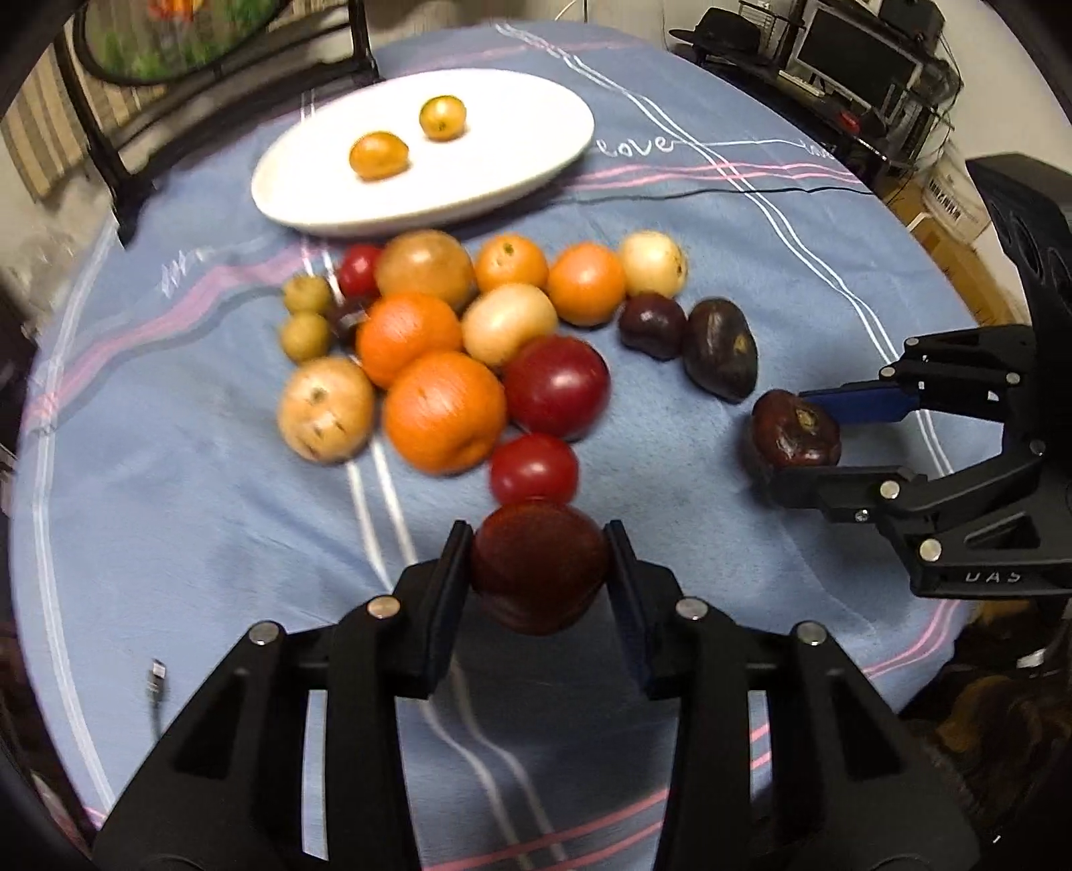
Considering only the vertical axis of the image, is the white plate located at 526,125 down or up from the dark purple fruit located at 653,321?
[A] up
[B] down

A

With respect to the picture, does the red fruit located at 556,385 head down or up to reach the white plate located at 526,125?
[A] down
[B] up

B

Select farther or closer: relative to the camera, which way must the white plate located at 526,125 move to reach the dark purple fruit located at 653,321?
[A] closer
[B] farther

A

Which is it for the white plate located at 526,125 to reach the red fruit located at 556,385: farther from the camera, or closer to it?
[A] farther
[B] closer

B

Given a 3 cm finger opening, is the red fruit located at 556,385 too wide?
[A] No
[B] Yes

B

